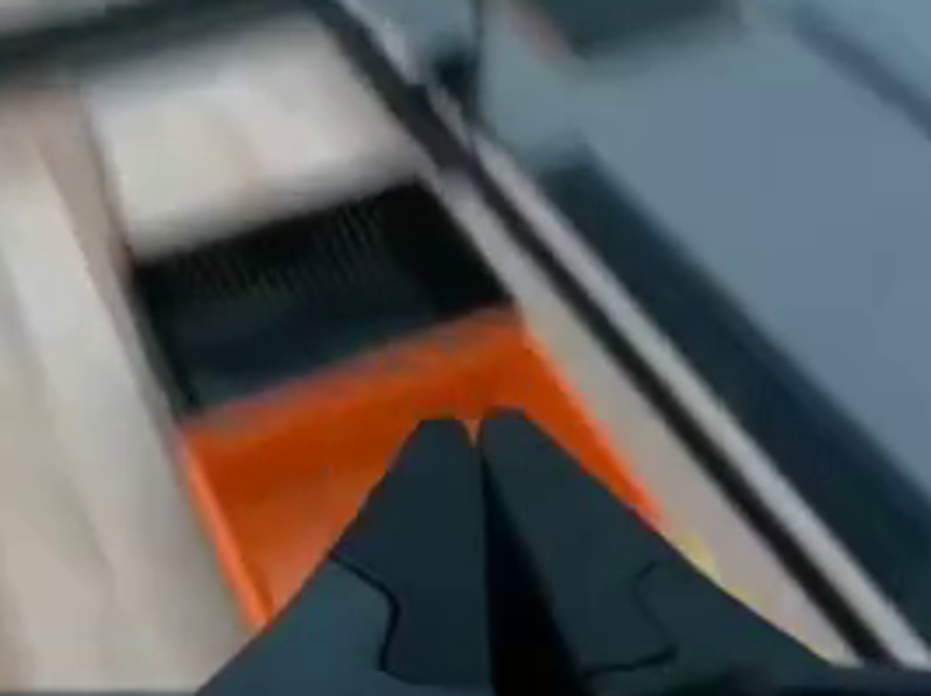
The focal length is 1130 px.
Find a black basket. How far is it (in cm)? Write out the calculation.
Pixel: (355, 271)
Edge pixels: (149, 341), (464, 236)
Size in pixels = √((464 - 149)² + (341 - 236)²) = 332 px
Actual size ≈ 15.7 cm
Depth = focal length · actual size / size in pixels = 1130 · 15.7 / 332 = 53.4 cm
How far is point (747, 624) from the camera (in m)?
0.065
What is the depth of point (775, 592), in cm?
47.5
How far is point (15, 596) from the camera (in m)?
0.516
